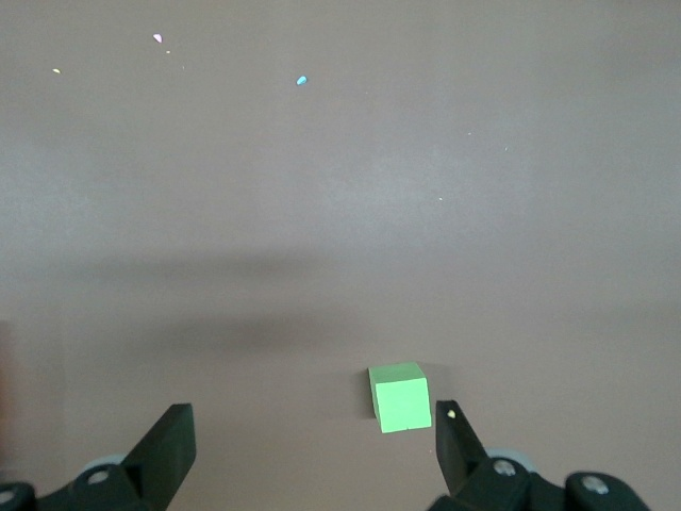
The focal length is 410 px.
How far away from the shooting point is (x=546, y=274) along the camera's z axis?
0.523m

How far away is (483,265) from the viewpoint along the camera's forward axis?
519 mm

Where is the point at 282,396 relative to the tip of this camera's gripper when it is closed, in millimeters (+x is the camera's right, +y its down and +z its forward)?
(-66, 118, 360)

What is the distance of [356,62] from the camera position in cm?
49.2

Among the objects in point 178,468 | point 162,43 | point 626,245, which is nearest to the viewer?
point 178,468

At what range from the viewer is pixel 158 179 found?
1.627 feet

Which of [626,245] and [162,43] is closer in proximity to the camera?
[162,43]

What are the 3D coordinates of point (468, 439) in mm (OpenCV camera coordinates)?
(37, 53, 119)

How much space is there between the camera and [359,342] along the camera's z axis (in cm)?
52.1

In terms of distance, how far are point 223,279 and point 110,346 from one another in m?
0.167

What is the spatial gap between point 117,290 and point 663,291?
2.280ft

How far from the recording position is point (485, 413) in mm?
535

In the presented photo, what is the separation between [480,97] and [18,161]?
563mm

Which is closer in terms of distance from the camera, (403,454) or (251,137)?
(251,137)

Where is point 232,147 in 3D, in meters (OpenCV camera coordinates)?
(-0.133, -0.132, 0.496)

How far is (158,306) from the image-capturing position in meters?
0.509

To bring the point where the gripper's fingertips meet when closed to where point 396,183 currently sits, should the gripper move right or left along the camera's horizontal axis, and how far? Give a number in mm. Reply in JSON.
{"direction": "right", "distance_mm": 76}

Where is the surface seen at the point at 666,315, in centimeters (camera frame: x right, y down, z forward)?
(42.2, 7.6, 53.2)

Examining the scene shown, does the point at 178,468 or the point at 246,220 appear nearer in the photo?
the point at 178,468

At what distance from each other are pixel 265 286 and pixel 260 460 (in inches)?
8.94

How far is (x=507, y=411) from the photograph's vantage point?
536 mm

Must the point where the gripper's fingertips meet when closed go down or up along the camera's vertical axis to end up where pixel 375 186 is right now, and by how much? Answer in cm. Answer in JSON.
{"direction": "up", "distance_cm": 14.6}

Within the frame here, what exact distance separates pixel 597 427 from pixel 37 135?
31.35 inches

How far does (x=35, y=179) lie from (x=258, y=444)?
1.398 feet

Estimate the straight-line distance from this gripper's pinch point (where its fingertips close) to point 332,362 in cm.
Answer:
36.6

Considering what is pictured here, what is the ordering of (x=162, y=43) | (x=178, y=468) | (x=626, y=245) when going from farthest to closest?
(x=626, y=245) > (x=162, y=43) > (x=178, y=468)

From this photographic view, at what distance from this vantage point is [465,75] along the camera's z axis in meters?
0.499
